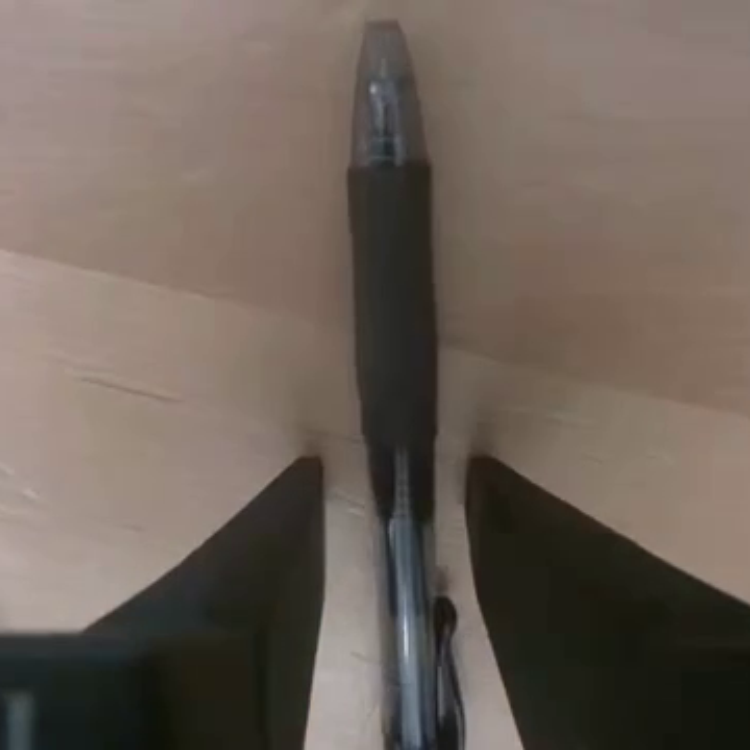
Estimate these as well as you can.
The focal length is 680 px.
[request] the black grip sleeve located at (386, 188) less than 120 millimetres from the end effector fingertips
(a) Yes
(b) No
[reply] a
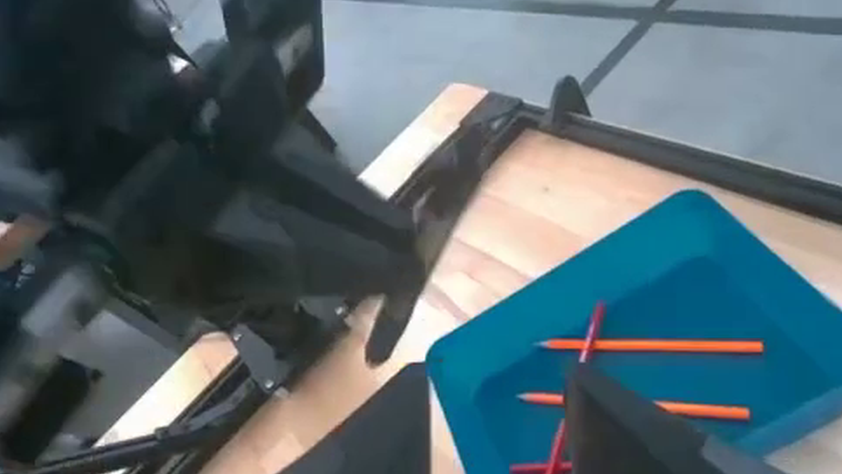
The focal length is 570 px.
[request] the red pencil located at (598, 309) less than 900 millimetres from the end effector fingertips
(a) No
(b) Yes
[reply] b
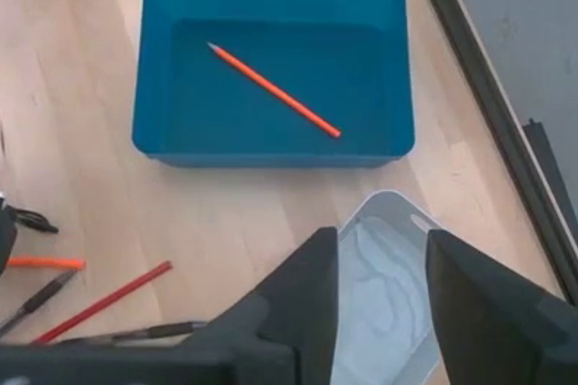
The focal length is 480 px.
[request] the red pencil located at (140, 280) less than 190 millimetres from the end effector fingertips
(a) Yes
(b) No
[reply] b
